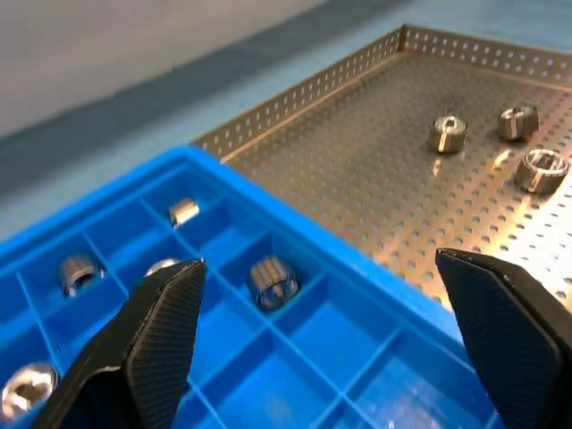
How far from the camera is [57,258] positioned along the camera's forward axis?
0.267 meters

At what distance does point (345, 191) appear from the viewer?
342mm

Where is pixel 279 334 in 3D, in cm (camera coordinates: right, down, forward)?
(-0.4, 6.9, 20.5)

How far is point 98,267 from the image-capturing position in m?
0.272

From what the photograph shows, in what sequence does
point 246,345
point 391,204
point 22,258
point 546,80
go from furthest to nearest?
point 546,80
point 391,204
point 22,258
point 246,345

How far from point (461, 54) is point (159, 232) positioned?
0.465 meters

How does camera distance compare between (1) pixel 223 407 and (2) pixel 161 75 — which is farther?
(2) pixel 161 75

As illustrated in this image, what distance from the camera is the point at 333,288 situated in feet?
0.763

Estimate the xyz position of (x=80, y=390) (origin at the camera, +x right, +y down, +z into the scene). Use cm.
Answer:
(-3.4, 2.9, 5.8)

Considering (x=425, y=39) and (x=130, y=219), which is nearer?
(x=130, y=219)

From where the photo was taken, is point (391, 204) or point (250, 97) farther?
point (250, 97)

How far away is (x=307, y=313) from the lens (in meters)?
0.238

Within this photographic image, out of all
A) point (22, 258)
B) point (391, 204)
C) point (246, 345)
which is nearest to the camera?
point (246, 345)

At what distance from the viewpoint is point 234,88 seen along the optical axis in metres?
0.506

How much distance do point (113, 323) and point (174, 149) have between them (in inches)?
10.63

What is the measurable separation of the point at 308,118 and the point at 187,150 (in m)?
0.182

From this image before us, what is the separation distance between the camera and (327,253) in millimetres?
218

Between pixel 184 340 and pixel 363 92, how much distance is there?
17.58 inches

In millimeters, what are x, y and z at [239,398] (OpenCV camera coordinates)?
(-29, 111, 213)

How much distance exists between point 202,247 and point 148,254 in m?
0.045

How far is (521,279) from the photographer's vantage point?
0.250 feet

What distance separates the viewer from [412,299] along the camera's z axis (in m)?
0.187

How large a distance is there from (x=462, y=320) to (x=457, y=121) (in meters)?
0.315
